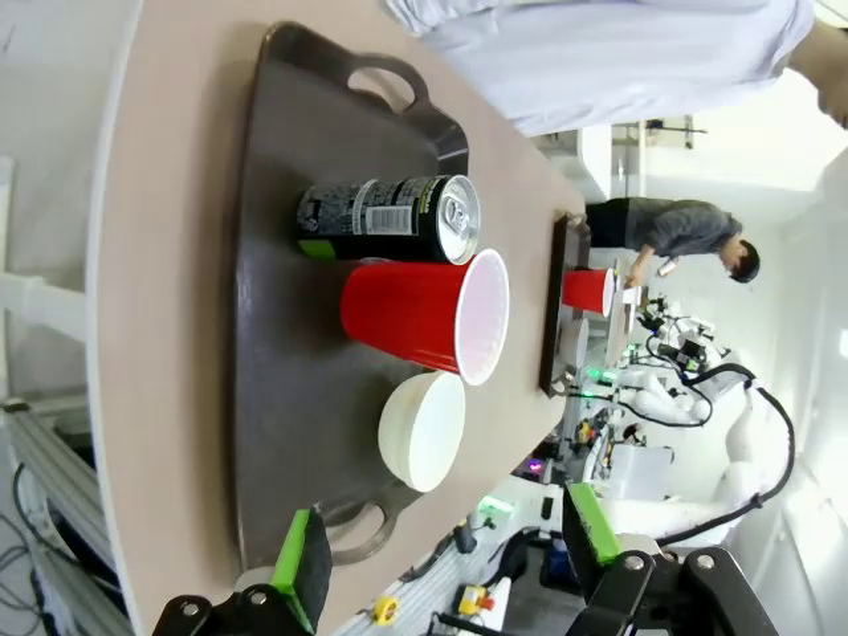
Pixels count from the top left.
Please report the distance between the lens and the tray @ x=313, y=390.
0.345m

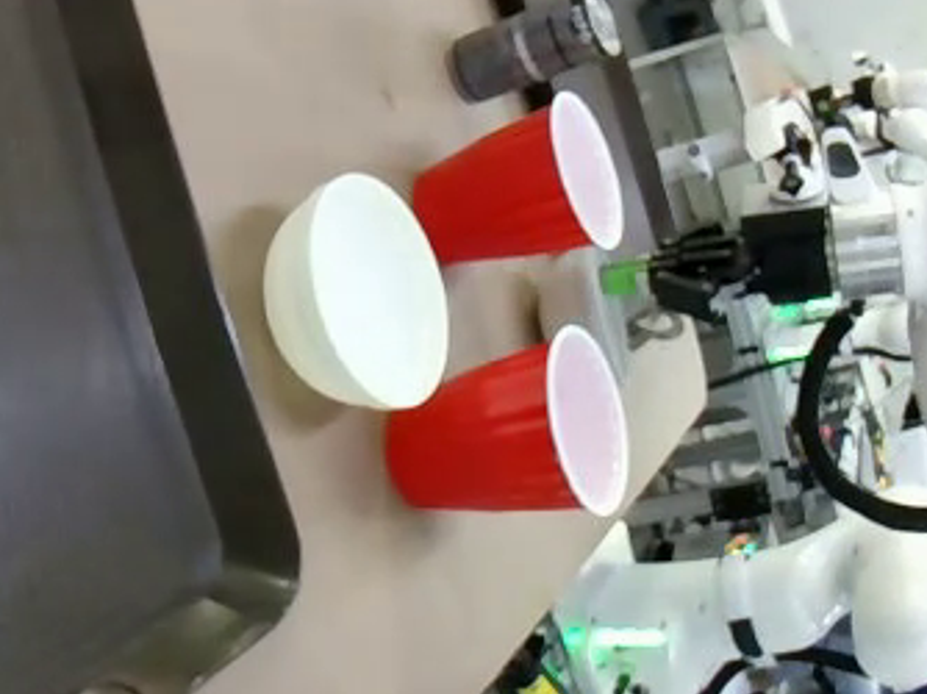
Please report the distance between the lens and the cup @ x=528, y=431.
0.478m

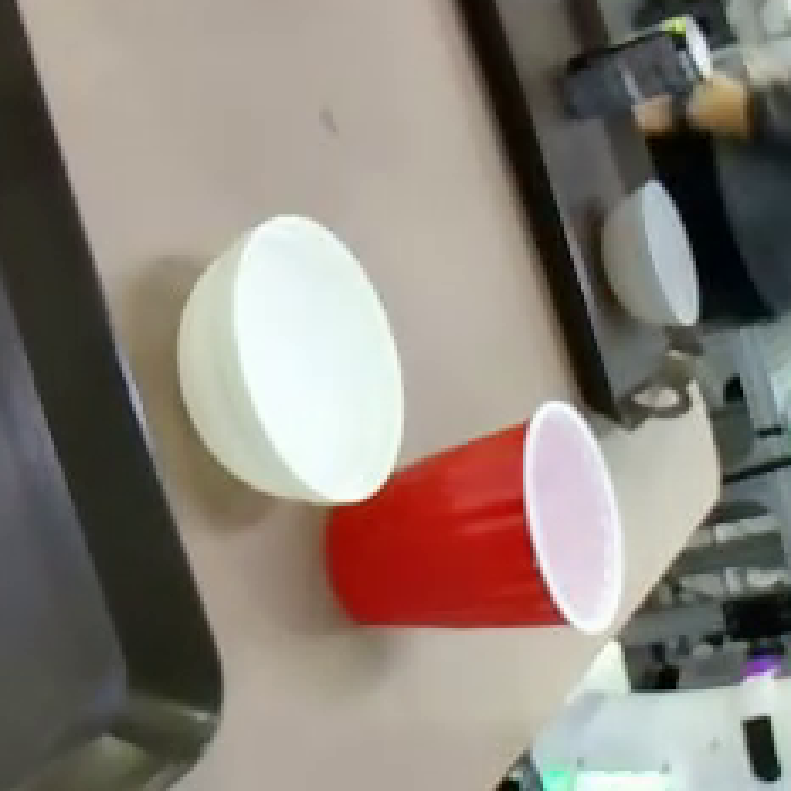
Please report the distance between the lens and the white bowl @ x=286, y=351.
0.464m

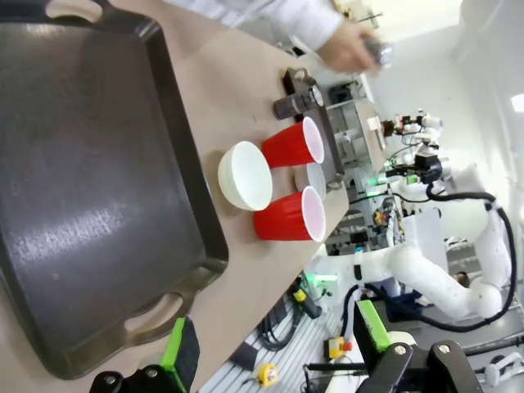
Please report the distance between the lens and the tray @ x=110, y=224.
0.284m

